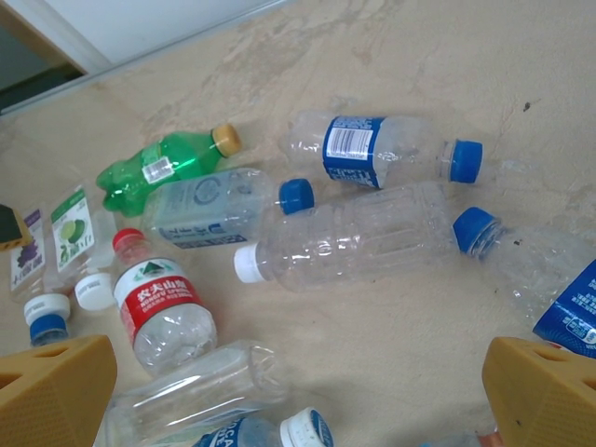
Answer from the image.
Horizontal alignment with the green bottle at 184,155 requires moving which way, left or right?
For alignment with the green bottle at 184,155, the direction of travel is left.

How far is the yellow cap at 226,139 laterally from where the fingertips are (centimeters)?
With respect to the gripper tips, the lateral displacement of the yellow cap at 226,139 is 7.2 cm left.

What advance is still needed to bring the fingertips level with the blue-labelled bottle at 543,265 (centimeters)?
Projected onto the approach axis, the distance from the fingertips to the blue-labelled bottle at 543,265 comes to 9.8 cm.

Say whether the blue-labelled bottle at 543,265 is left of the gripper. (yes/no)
No

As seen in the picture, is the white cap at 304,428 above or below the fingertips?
In the picture, the white cap at 304,428 is below the fingertips.

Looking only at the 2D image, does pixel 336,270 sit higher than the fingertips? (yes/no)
Yes.

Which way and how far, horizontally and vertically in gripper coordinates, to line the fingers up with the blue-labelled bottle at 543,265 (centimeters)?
To center the blue-labelled bottle at 543,265 on the tool axis, the gripper moves 13.2 cm right and 3.7 cm down.

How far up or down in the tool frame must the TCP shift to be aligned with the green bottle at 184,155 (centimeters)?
The up/down offset of the green bottle at 184,155 from the tool axis, in the end effector's frame, is 3.3 cm down.

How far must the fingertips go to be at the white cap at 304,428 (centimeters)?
The Euclidean distance from the gripper fingertips to the white cap at 304,428 is 15.4 cm.

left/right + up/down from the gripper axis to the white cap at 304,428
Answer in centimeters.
To center the white cap at 304,428 on the tool axis, the gripper moves 0.4 cm right and 13.7 cm down.

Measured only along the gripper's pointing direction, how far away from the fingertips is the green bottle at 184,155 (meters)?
In the pointing direction, the distance still to close between the jaws and the green bottle at 184,155 is 0.282 m.

